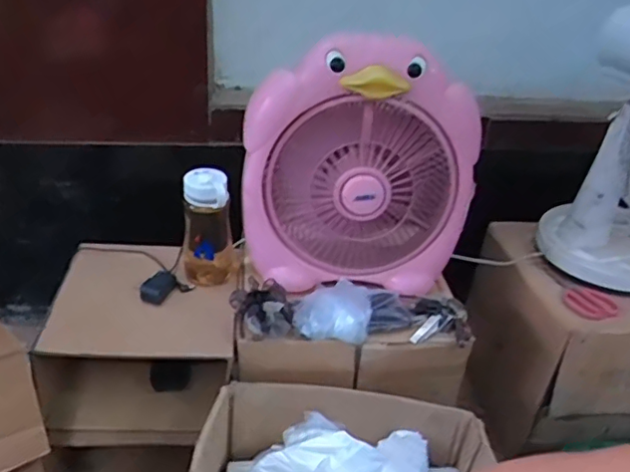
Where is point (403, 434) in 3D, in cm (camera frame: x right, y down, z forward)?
(11.4, 25.6, 76.4)

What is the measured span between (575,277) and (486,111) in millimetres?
329

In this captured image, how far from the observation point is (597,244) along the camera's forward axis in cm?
91.3

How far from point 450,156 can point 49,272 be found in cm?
73.4

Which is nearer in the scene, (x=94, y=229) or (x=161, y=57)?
(x=94, y=229)

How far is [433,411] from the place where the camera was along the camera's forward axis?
76.1 centimetres

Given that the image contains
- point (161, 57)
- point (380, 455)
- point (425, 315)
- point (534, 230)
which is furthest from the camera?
point (161, 57)

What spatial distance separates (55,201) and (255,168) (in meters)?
0.43

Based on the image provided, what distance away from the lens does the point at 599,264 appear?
898 mm

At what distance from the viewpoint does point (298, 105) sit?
0.79m

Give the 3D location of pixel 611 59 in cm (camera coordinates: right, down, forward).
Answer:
(39.5, -23.6, 79.0)

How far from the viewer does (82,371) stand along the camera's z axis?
863mm

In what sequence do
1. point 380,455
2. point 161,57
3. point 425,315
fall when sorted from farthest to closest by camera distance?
point 161,57
point 425,315
point 380,455

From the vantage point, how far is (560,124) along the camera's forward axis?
0.98 meters

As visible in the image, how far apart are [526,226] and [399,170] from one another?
35.6cm

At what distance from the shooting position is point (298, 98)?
784mm

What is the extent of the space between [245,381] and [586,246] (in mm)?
561

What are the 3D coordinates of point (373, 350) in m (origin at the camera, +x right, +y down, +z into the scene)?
(0.077, 0.151, 0.784)

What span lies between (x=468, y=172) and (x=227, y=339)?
1.307ft

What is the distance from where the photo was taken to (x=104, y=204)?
104.5 cm

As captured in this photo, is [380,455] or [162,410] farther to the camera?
[162,410]

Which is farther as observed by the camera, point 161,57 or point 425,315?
point 161,57

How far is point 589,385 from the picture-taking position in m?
0.88
